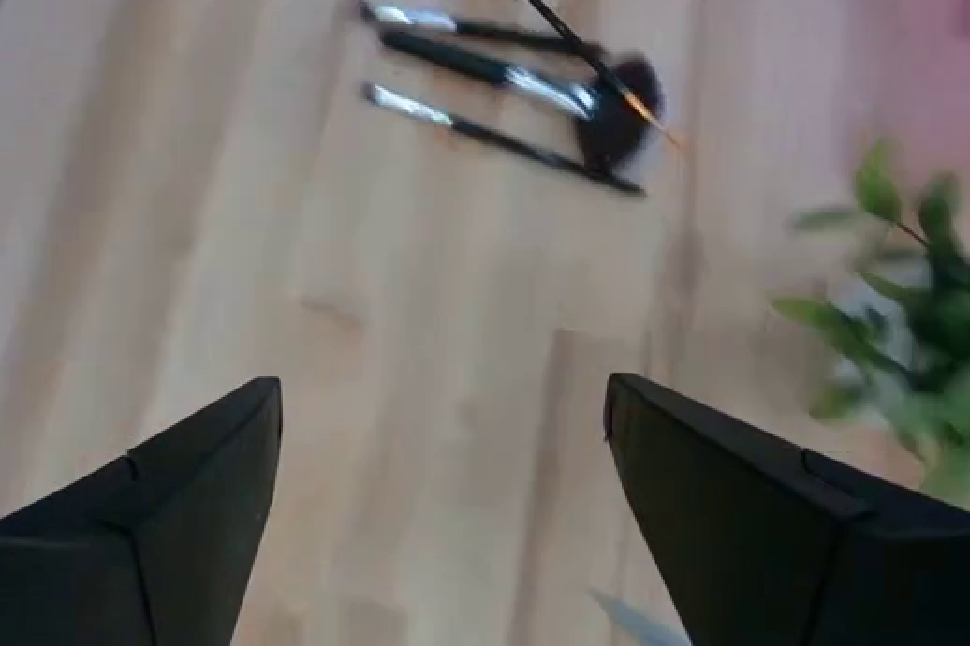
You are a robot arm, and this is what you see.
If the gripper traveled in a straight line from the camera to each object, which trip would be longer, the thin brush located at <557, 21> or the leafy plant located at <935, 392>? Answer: the thin brush
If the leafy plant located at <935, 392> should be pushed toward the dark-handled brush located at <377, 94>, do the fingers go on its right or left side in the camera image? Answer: right
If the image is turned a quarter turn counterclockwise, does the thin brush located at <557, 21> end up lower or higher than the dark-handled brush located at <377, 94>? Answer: higher
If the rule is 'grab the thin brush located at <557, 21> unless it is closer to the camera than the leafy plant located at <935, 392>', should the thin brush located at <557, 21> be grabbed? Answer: yes
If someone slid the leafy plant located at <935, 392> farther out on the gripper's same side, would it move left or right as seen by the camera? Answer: right
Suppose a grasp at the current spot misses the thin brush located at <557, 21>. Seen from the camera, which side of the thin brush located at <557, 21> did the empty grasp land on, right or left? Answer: left
